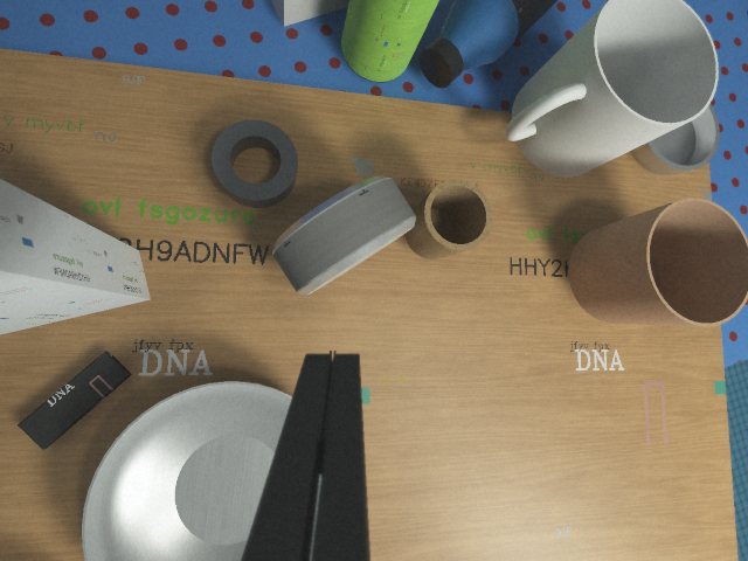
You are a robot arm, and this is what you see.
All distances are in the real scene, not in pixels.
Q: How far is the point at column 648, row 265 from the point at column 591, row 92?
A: 11.1cm
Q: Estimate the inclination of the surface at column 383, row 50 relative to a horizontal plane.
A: 90 deg
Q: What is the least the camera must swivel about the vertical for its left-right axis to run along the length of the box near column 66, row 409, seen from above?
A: 44 deg
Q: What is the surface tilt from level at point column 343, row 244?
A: 18 deg
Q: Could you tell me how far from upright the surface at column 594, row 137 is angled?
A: 0 deg
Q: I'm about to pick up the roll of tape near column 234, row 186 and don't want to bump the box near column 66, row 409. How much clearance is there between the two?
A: 12.2cm
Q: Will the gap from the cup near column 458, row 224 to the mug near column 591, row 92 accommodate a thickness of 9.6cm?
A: No
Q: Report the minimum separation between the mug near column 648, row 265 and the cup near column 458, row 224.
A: 9.2cm
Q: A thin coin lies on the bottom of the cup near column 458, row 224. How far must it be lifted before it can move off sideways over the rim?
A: 4.9cm
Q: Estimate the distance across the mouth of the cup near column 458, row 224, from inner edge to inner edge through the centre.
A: 3.7cm
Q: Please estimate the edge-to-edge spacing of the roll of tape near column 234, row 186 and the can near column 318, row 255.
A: 3.0cm
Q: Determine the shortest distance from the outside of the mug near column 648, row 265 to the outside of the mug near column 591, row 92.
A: 4.3cm
